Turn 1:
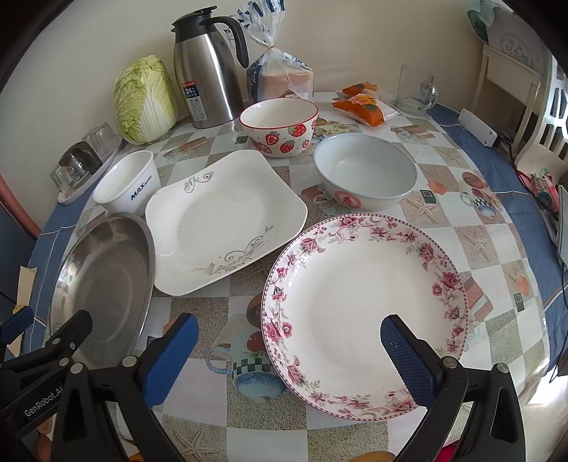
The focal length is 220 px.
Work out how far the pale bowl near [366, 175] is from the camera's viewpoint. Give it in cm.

About 25.1 centimeters from the camera.

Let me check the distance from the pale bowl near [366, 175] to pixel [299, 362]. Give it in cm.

Best guess: 21.8 centimeters.

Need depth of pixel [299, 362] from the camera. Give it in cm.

Estimated at 14.7 centimeters.

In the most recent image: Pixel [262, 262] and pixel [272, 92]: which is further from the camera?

Pixel [272, 92] is the farther one.

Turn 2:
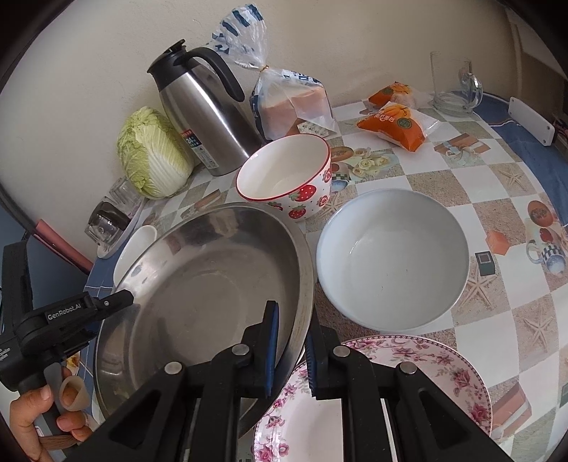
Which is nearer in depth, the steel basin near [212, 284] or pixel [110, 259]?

Closer: the steel basin near [212, 284]

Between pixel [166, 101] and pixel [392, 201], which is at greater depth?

My answer is pixel [166, 101].

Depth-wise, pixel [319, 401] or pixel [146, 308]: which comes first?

I'd say pixel [319, 401].

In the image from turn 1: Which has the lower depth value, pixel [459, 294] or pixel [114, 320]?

Pixel [459, 294] is closer.

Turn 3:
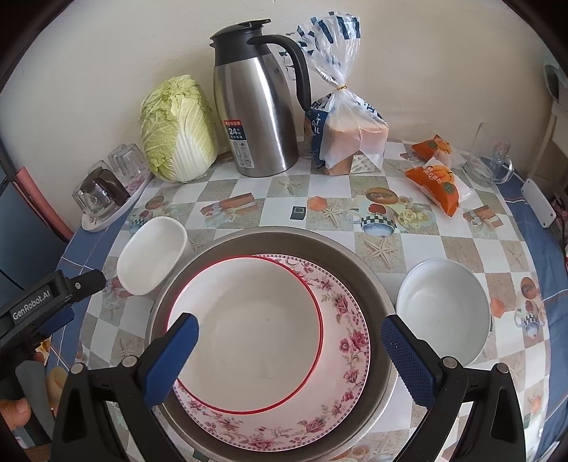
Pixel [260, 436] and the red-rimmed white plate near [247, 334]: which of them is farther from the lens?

That's the red-rimmed white plate near [247, 334].

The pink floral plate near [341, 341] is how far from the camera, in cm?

The camera is 17.1 centimeters from the pink floral plate near [341, 341].

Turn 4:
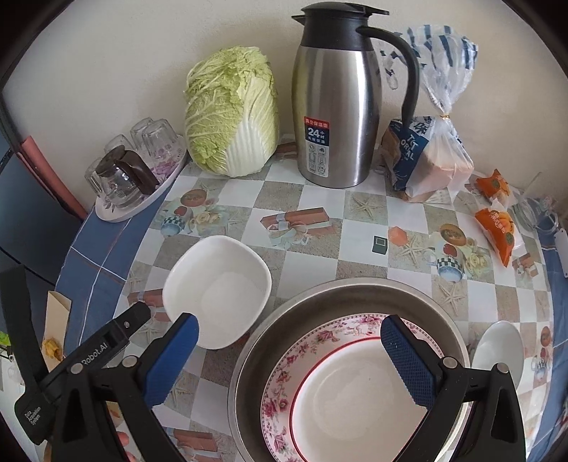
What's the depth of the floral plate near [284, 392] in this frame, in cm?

15.8 centimeters from the camera.

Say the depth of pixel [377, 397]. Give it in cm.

About 15.3 centimeters from the camera.

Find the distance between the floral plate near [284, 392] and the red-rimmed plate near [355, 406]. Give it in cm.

They're about 7.3 centimeters apart.

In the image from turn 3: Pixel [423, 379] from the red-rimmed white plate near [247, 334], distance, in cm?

approx 16.9 centimeters

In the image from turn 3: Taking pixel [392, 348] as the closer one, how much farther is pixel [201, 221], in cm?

25.7 centimeters.

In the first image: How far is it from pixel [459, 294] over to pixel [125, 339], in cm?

Straight line: 34.1 centimeters.

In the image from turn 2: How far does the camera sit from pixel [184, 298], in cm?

Roughly 18.7 centimeters.

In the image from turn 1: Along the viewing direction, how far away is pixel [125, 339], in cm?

17.3 centimeters or so.

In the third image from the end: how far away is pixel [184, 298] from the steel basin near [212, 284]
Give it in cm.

My estimate is 3.4 centimeters.

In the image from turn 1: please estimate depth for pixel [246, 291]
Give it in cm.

Roughly 19.9 centimeters from the viewpoint.

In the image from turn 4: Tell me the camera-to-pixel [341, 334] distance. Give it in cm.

18.1 centimeters, roughly.

